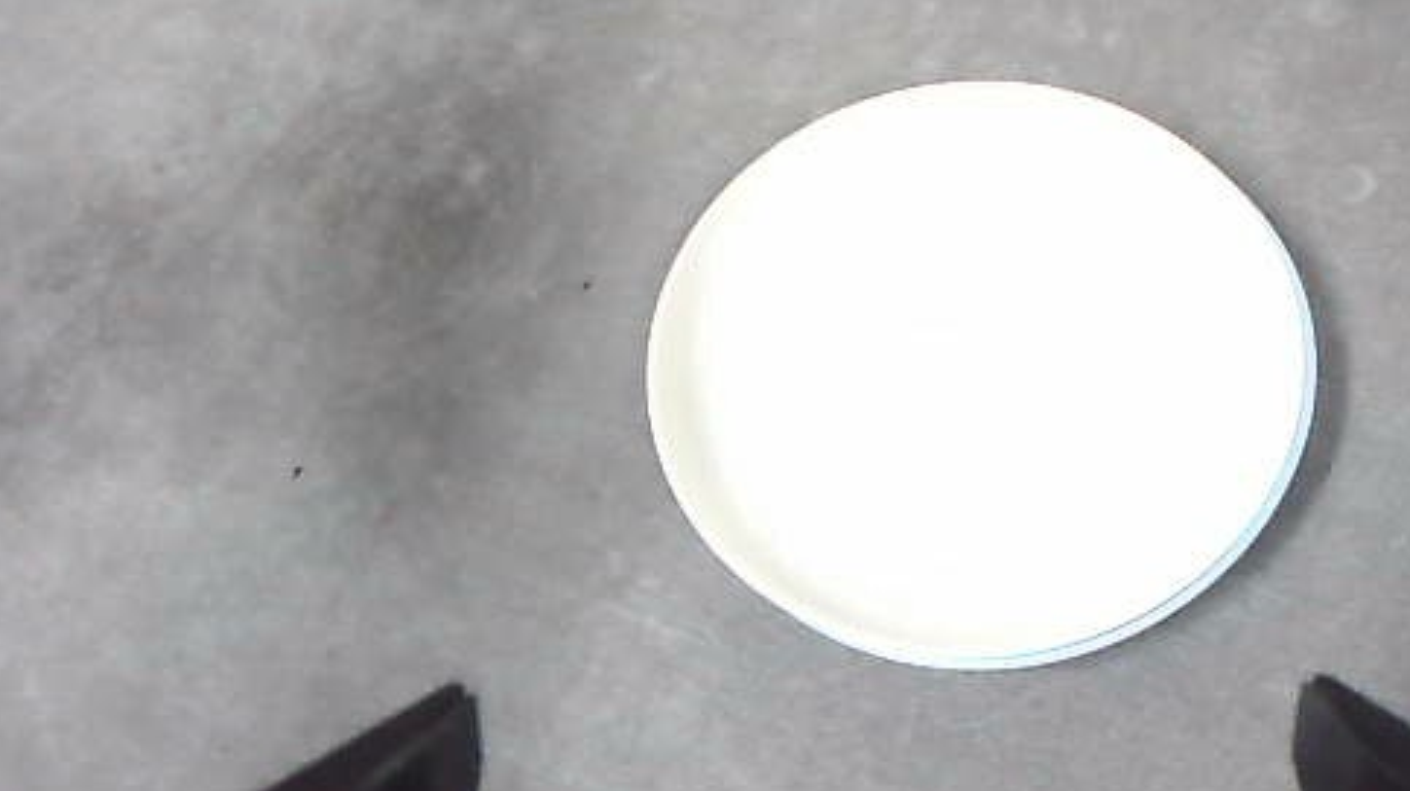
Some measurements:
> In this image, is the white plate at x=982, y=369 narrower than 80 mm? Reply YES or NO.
NO
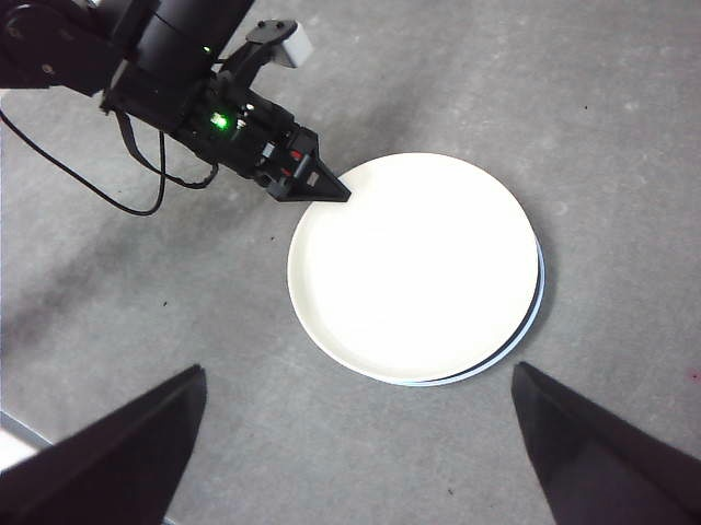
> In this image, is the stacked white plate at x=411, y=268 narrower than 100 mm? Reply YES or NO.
NO
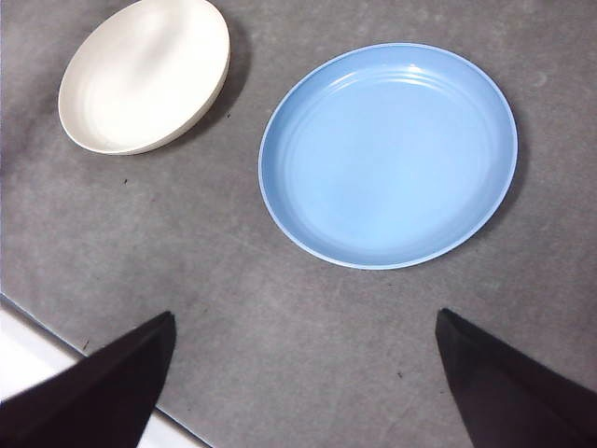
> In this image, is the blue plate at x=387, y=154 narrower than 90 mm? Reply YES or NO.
NO
